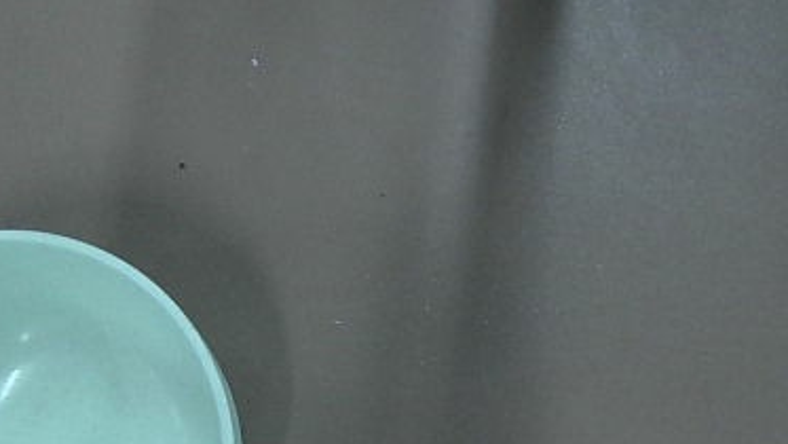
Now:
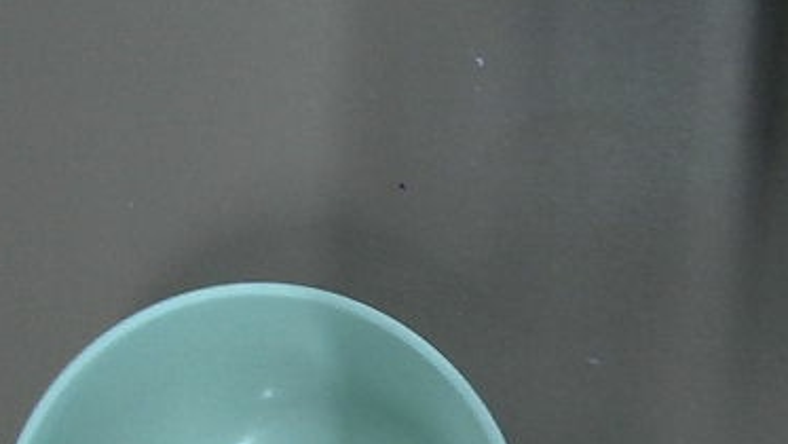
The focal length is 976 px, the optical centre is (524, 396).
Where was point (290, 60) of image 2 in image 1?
[92, 52]
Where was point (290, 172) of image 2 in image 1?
[84, 148]
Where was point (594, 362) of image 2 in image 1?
[337, 324]
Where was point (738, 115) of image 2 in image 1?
[471, 122]
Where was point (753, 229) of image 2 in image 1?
[478, 218]
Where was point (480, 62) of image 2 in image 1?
[256, 64]
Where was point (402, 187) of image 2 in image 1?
[181, 166]
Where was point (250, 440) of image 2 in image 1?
[29, 379]
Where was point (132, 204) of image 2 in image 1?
out of view
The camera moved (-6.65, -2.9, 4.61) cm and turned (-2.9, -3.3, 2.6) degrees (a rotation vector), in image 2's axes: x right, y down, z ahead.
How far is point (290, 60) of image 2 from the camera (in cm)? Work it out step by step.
In image 1: (92, 52)
Lens distortion: small
Without the rotation = (92, 52) rotated by (2.9, 3.3, -2.6) degrees = (134, 23)
Shift in x = 134 - 290 = -156 px
Pixels from centre = 134 - 524 = -390 px
Depth = (focal length · move right - pixels from centre · move ahead) / shift = (976 · (-6.65) - (-390) · 4.61) / (-156) = (-6490.4 - (-1797.9)) / (-156) = -4692.5 / (-156) = 30.1 cm
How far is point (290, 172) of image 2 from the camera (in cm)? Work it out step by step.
In image 1: (84, 148)
Lens distortion: small
Without the rotation = (84, 148) rotated by (2.9, 3.3, -2.6) degrees = (133, 120)
Shift in x = 133 - 290 = -157 px
Pixels from centre = 133 - 524 = -391 px
Depth = (focal length · move right - pixels from centre · move ahead) / shift = (976 · (-6.65) - (-391) · 4.61) / (-157) = (-6490.4 - (-1802.51)) / (-157) = -4687.89 / (-157) = 29.9 cm
